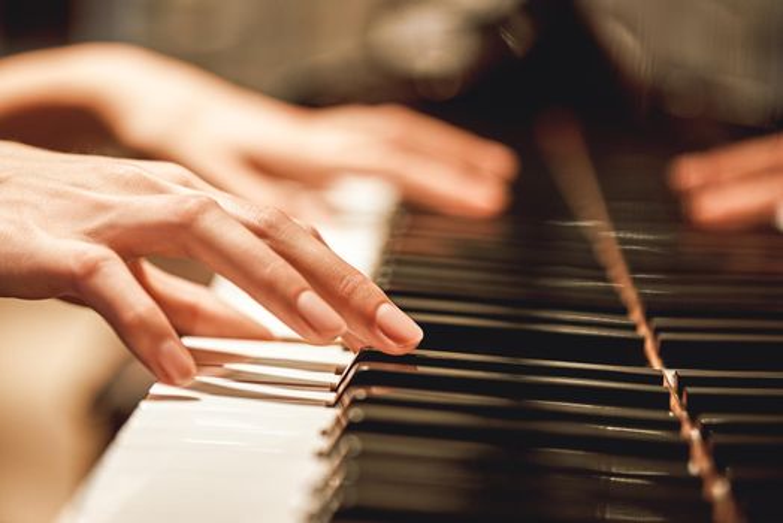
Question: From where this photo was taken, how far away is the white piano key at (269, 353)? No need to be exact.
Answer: 47 centimeters.

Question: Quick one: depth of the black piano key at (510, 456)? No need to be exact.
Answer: 39 centimeters.

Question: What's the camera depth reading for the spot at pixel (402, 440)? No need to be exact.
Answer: 39 centimeters.

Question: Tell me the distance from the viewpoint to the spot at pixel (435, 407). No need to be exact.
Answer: 41 centimeters.

